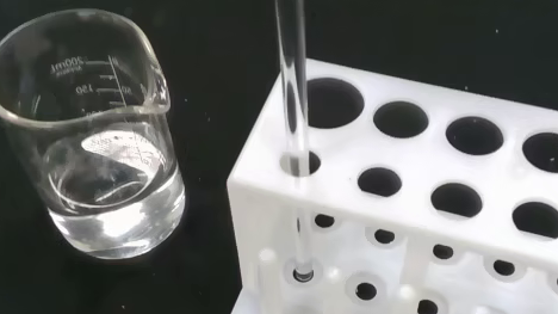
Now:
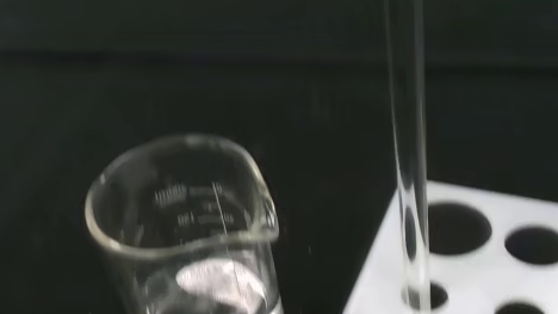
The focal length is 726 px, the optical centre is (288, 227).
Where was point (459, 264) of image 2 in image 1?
[333, 136]
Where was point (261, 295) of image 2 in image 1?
[160, 162]
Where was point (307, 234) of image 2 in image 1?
[204, 103]
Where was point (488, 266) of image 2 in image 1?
[357, 138]
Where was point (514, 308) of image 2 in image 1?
[375, 174]
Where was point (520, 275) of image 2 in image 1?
[383, 146]
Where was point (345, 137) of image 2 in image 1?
[242, 6]
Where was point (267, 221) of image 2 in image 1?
[159, 96]
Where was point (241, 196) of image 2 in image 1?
[136, 70]
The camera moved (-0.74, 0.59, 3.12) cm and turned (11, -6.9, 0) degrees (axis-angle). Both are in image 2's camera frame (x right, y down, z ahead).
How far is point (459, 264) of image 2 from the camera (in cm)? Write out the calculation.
In image 1: (333, 136)
Lens distortion: small
Corrected for the turn = (333, 136) rotated by (-11, 6.9, 0) degrees = (422, 276)
Shift in x = 422 − 459 = -37 px
Pixels from centre = 422 − 288 = 134 px
Depth = (focal length × move right − pixels from centre × move ahead) ÷ shift = (726 × (-0.74) − 134 × 3.12) ÷ (-37) = (-537.24 − 418.08) ÷ (-37) = -955.32 ÷ (-37) = 25.8 cm
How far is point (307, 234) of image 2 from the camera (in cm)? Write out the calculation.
In image 1: (204, 103)
Lens distortion: small
Corrected for the turn = (204, 103) rotated by (-11, 6.9, 0) degrees = (293, 244)
Shift in x = 293 − 307 = -14 px
Pixels from centre = 293 − 288 = 5 px
Depth = (focal length × move right − pixels from centre × move ahead) ÷ shift = (726 × (-0.74) − 5 × 3.12) ÷ (-14) = (-537.24 − 15.6) ÷ (-14) = -552.84 ÷ (-14) = 39.5 cm
